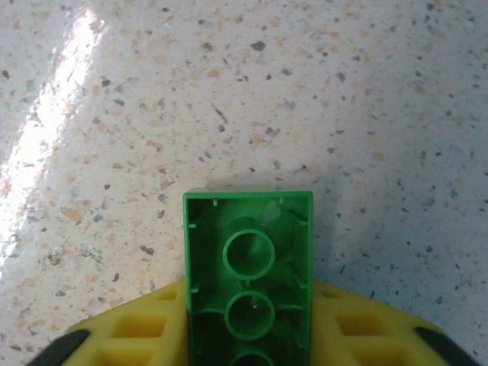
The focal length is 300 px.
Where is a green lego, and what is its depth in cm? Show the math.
Position in the image: (248, 239)
Opposite edges: (187, 278), (311, 278)
Size in the image = 311 - 187 = 124 px
Physical size ≈ 3.2 cm
Distance from the camera = focal length × physical size / size in the image = 300 × 3.2 / 124 = 7.7 cm
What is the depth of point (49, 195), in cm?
8.8
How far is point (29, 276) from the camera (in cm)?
8.9
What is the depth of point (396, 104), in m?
0.10
